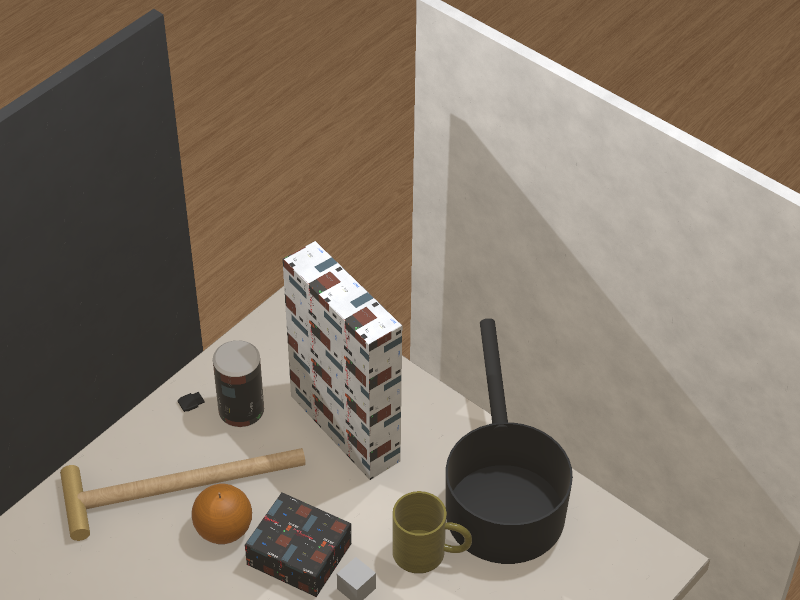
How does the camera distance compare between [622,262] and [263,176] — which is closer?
[622,262]

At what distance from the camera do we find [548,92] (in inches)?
98.40

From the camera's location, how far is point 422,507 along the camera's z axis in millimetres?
2331

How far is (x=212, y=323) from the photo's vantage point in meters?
3.808

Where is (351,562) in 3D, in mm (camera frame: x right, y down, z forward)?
(-64, 346, 2295)

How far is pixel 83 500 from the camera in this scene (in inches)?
93.50

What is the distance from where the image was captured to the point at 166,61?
8.406 feet

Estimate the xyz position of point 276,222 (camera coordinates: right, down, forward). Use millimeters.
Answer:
(-285, -179, 4016)

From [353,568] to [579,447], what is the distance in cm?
79.4

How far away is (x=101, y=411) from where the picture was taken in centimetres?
290.1

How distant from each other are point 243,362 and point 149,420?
0.614 feet

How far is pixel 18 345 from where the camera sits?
2629mm

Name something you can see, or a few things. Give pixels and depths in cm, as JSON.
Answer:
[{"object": "hammer", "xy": [161, 485], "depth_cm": 239.3}]

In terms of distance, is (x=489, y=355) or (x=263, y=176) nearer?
(x=489, y=355)

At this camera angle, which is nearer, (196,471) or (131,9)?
(196,471)

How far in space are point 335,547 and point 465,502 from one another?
0.209m

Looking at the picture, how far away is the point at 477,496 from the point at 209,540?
37.4cm

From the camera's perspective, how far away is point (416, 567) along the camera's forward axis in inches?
91.23
